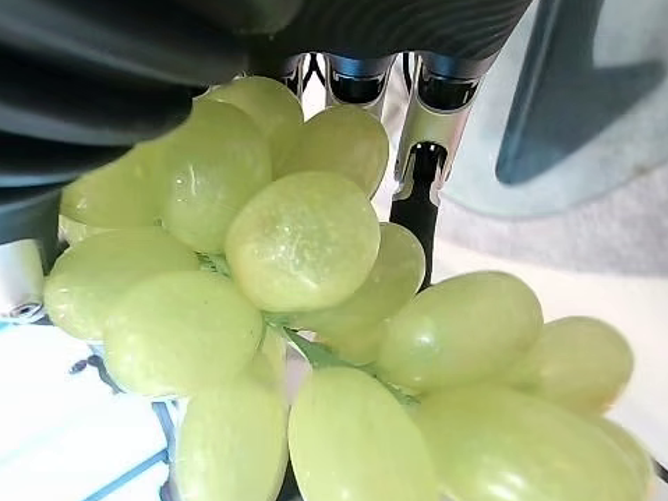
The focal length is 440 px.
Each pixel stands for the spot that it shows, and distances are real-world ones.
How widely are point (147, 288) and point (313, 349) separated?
3.5 cm

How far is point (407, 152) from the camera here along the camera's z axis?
13.1 cm

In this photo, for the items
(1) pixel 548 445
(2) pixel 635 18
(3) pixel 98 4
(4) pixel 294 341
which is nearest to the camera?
(3) pixel 98 4

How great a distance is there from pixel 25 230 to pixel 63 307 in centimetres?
1.9

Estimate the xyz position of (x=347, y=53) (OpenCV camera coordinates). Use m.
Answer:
(0.002, -0.034, 0.081)

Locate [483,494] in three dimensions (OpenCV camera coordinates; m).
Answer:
(0.023, 0.038, 0.067)

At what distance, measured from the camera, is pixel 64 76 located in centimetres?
4.6

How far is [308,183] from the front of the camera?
7.9 centimetres

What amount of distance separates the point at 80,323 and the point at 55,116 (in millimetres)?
47

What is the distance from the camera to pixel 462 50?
0.084 m

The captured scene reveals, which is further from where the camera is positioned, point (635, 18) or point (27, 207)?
point (635, 18)

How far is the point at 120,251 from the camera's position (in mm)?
85

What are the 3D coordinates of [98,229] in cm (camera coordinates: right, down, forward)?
(-4.8, -0.4, 8.8)

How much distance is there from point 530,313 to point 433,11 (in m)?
0.053

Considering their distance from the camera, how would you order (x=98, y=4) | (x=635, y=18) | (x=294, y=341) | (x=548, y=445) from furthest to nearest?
(x=635, y=18) → (x=294, y=341) → (x=548, y=445) → (x=98, y=4)

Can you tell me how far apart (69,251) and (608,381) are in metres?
0.101

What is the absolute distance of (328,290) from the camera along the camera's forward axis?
75 millimetres

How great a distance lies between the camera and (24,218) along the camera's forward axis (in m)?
0.062

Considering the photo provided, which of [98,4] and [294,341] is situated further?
[294,341]

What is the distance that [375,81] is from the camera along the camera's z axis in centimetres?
13.5

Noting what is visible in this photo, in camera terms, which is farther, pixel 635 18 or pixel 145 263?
pixel 635 18

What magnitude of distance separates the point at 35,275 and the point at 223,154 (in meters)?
0.040

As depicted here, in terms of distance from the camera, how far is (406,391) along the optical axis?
0.085 metres
